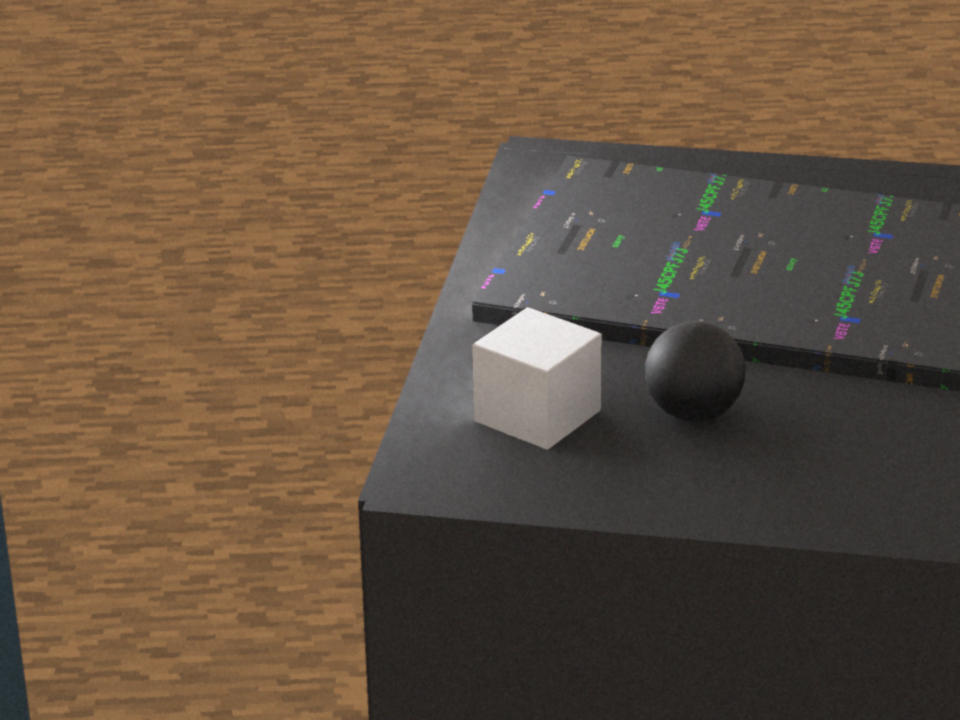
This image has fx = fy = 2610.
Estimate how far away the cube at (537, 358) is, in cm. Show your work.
Actual size ≈ 6.0 cm
Endpoints: (537, 311), (537, 445)
Size in pixels = 445 - 311 = 134 px
Depth = focal length * actual size / size in pixels = 2610 * 6.0 / 134 = 116.9 cm
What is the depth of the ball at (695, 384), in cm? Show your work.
Actual size ≈ 4.2 cm
Endpoints: (695, 321), (695, 421)
Size in pixels = 421 - 321 = 100 px
Depth = focal length * actual size / size in pixels = 2610 * 4.2 / 100 = 109.6 cm
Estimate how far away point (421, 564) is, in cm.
107.3
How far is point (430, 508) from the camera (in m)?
1.065
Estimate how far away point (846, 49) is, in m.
4.690
